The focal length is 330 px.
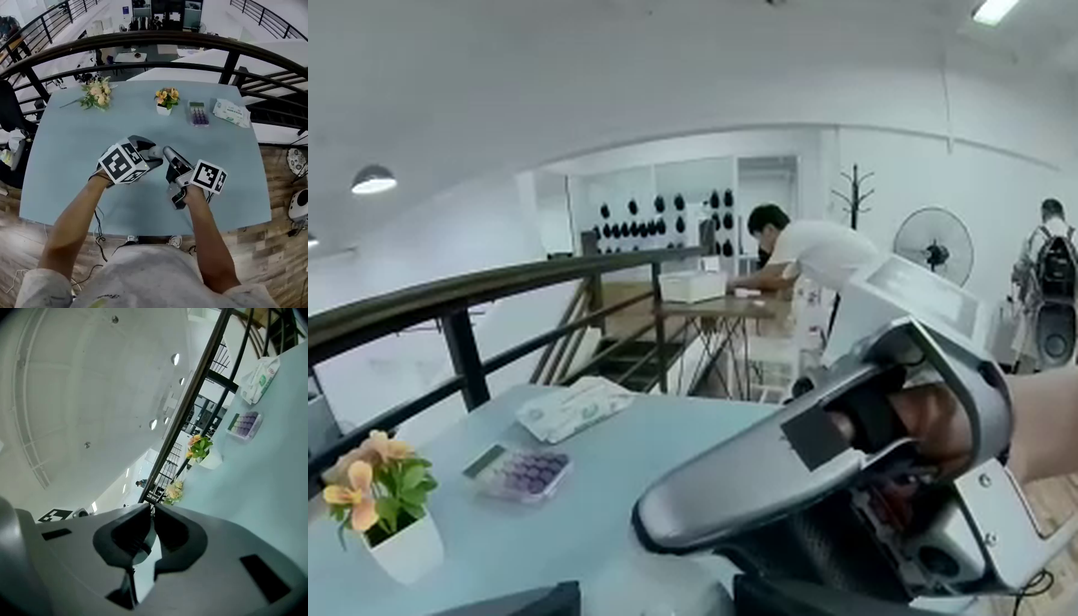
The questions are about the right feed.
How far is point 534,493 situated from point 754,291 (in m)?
1.83

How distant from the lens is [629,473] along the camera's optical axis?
1.268ft

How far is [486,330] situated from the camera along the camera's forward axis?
93.93 inches

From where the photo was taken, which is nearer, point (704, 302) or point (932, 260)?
point (704, 302)

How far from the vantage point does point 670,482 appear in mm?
97

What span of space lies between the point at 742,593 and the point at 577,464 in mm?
397

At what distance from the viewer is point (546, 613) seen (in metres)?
0.05

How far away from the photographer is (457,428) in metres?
0.49

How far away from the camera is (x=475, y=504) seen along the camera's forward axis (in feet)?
1.01

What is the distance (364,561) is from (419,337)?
16.717 ft

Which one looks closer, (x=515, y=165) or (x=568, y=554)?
(x=568, y=554)

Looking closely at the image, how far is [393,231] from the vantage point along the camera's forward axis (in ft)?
13.98

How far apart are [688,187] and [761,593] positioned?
17.182ft

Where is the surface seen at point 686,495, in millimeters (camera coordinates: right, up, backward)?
(-1, -58, -94)

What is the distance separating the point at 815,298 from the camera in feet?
11.20

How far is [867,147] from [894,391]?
11.728 feet

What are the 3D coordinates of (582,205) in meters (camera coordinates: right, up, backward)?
(-1.643, 1.639, -5.123)

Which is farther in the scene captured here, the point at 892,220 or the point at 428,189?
the point at 428,189

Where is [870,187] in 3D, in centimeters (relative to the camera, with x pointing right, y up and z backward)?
(159.7, 115.9, -302.1)

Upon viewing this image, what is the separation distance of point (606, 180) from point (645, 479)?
541.8cm

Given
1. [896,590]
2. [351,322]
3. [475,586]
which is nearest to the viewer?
[896,590]

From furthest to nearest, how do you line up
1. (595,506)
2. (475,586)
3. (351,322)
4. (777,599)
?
1. (351,322)
2. (595,506)
3. (475,586)
4. (777,599)

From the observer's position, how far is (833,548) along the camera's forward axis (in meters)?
0.11
